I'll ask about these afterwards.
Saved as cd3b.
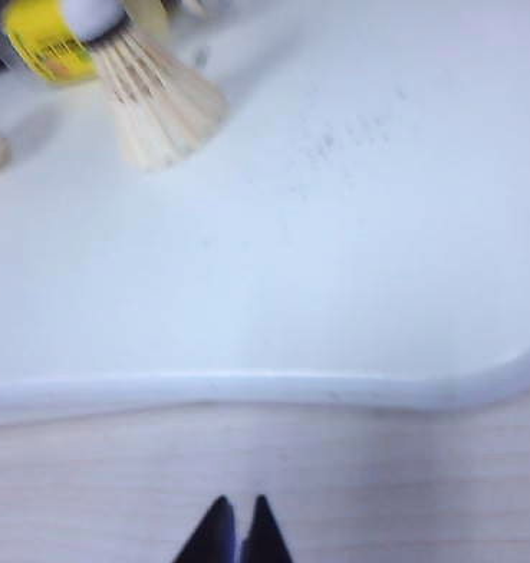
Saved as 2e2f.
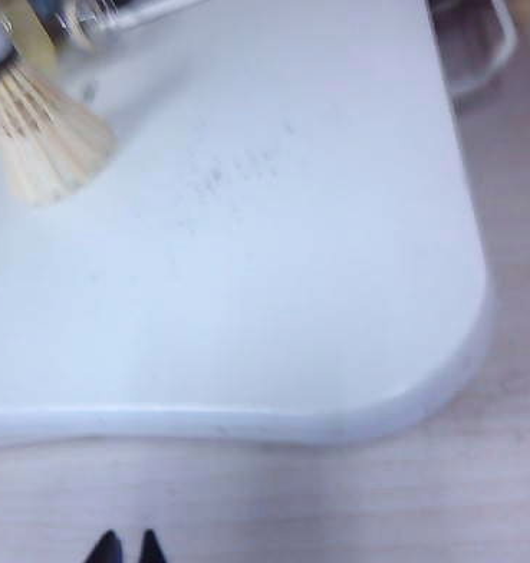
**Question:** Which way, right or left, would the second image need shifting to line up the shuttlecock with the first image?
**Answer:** right

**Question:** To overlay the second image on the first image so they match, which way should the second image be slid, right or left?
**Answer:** right

